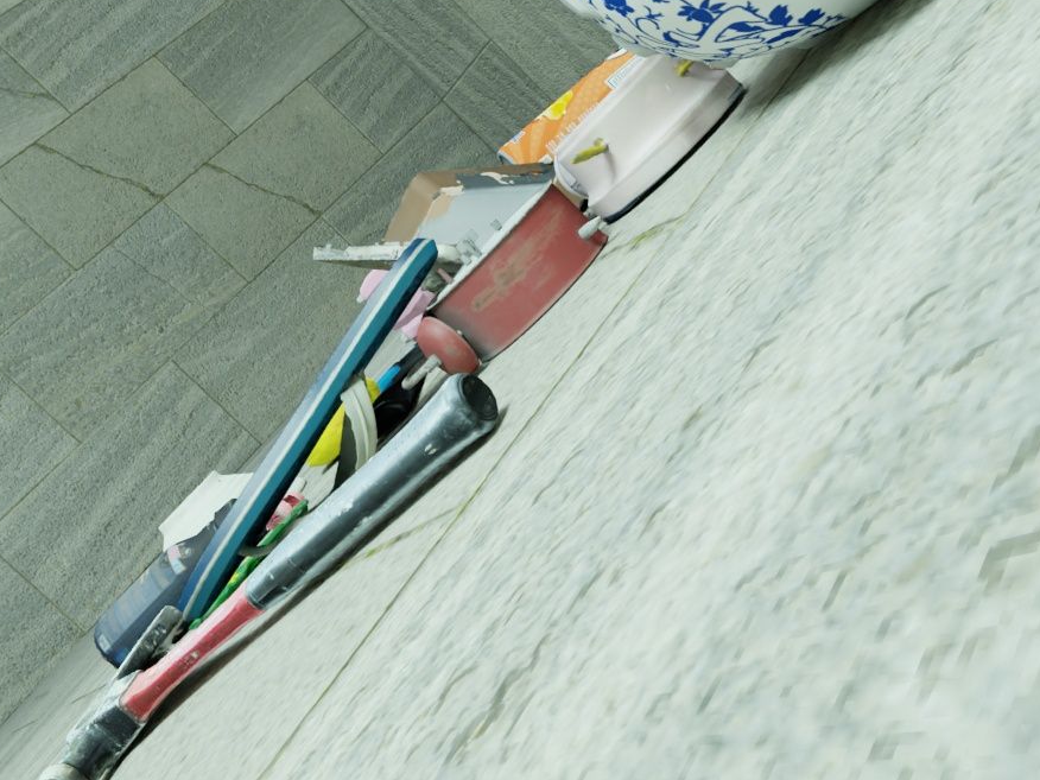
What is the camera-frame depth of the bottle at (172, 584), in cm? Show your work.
Opposite edges: (234, 502), (95, 646)
Actual size parallel to the image plane ≈ 15.6 cm
Size in pixels = √((234 - 95)² + (646 - 502)²) = 200 px
Focal length ≈ 1090 px
Depth = focal length × actual size / size in pixels = 1090 × 15.6 / 200 = 85.0 cm
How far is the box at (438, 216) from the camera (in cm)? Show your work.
Opposite edges: (312, 257), (554, 167)
Actual size parallel to the image plane ≈ 19.8 cm
Size in pixels = √((554 - 312)² + (257 - 167)²) = 258 px
Depth = focal length × actual size / size in pixels = 1090 × 19.8 / 258 = 83.7 cm
